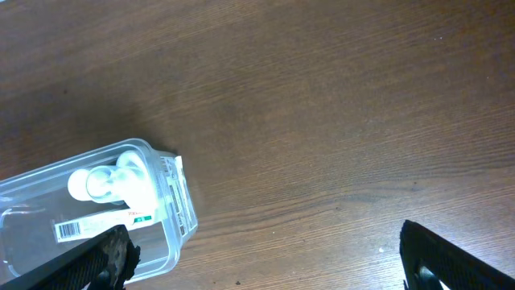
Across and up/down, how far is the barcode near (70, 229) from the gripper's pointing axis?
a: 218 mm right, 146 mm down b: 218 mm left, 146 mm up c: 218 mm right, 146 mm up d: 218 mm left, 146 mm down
d

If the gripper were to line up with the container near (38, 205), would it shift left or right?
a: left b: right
a

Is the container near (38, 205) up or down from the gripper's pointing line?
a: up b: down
b

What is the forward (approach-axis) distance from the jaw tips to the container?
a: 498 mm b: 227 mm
b

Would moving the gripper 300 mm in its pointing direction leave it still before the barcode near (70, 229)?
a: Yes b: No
b

